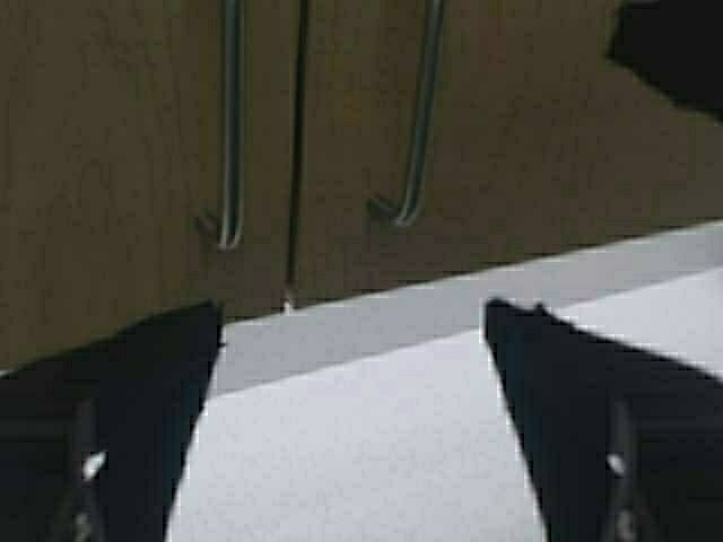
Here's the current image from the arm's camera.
Tell me the distance from the camera to pixel x=574, y=245.
38.1 cm.

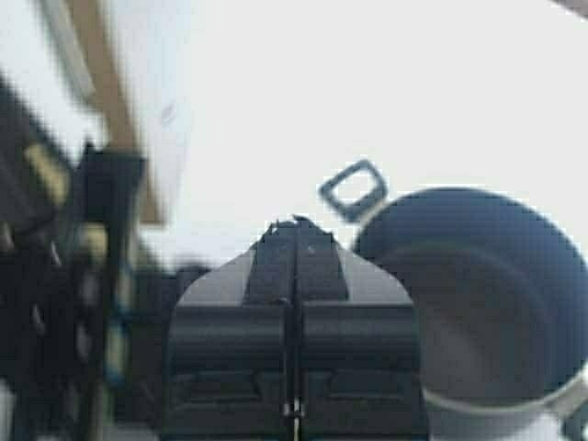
Tell me the distance from the camera to pixel x=536, y=354.
57.0 cm.

